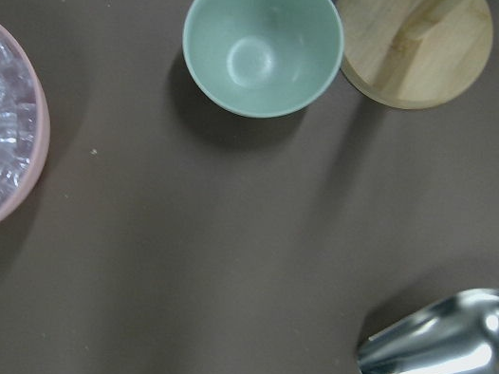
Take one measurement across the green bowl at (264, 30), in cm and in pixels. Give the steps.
Actual size ≈ 13.3 cm
Edges: (183, 40), (342, 40)
Apparent size = 342 - 183 = 159 px
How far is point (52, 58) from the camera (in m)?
0.43
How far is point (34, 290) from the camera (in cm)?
40.4
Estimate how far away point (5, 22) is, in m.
0.43
